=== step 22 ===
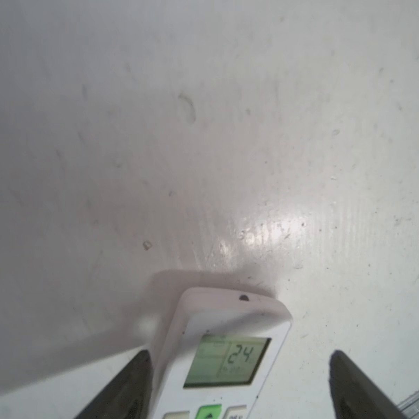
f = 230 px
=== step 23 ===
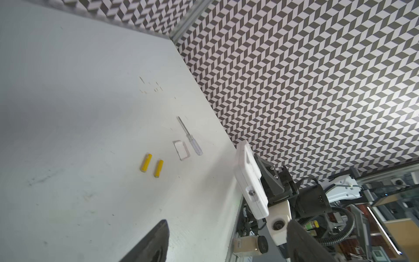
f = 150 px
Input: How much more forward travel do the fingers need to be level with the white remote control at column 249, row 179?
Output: 3.5 in
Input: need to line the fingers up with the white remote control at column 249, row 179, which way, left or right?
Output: right
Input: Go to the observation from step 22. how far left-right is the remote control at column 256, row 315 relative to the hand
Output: right 0.4 in
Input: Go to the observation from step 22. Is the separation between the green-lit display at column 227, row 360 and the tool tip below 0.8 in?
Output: yes
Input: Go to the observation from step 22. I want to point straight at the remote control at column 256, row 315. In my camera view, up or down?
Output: up
